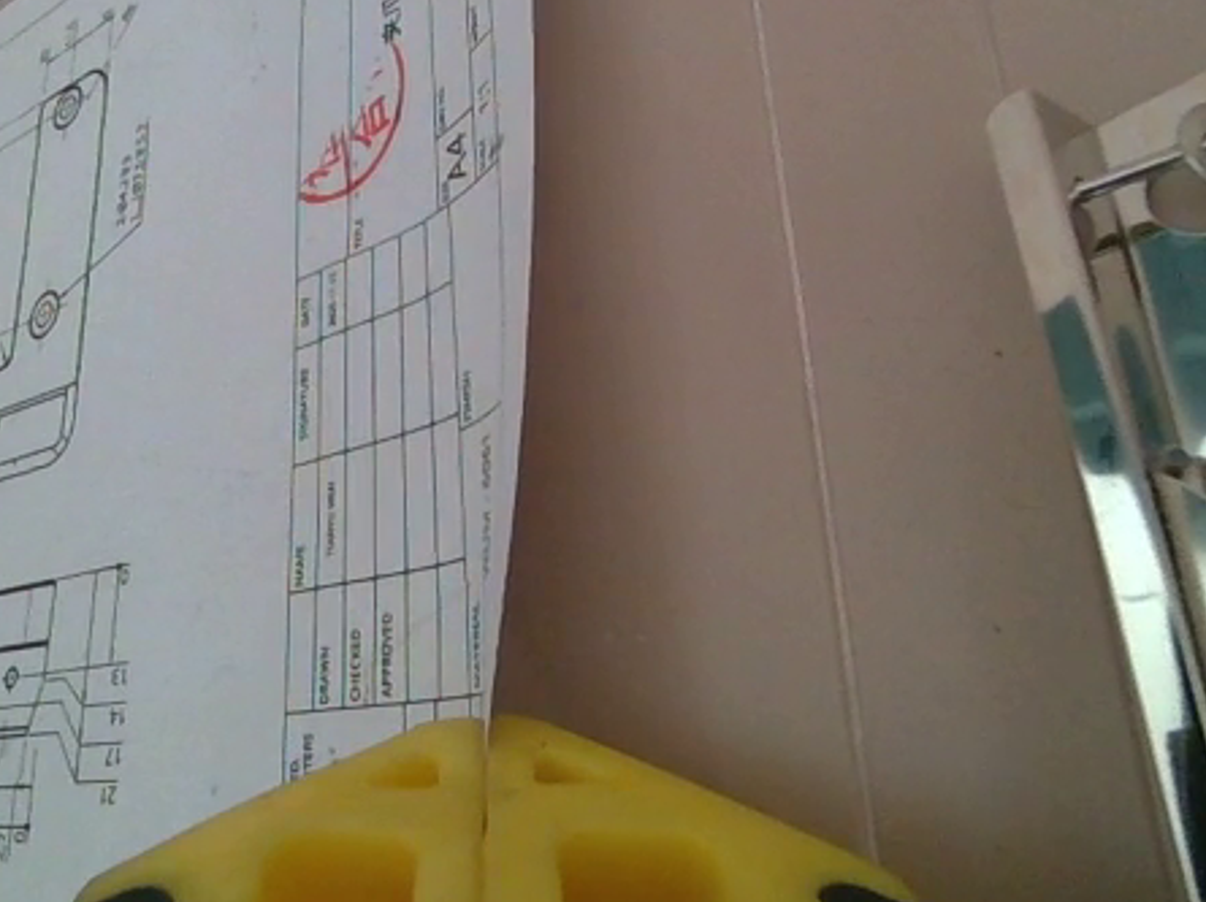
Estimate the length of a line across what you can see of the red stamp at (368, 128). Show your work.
Actual size ≈ 2.0 cm
Edge pixels: (321, 202), (405, 73)
Size in the image = √((405 − 321)² + (202 − 73)²) = 154 px
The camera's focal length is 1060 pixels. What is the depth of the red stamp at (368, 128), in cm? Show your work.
Distance = focal length × actual size / size in the image = 1060 × 2.0 / 154 = 13.8 cm
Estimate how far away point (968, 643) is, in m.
0.082
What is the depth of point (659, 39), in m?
0.116
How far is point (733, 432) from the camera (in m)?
0.099
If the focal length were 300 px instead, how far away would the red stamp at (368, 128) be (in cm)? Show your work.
Distance = focal length × actual size / size in the image = 300 × 2.0 / 154 = 3.9 cm
